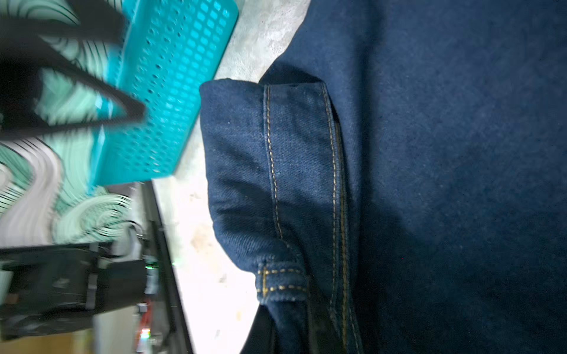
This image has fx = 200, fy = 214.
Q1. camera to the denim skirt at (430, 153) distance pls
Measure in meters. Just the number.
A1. 0.092

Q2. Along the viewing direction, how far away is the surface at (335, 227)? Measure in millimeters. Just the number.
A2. 104

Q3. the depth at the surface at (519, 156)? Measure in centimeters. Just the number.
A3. 7.4

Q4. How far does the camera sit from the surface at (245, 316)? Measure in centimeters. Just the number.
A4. 19.1

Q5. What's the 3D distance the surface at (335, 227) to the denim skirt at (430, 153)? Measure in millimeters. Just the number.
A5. 55

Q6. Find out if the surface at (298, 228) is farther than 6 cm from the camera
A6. Yes.

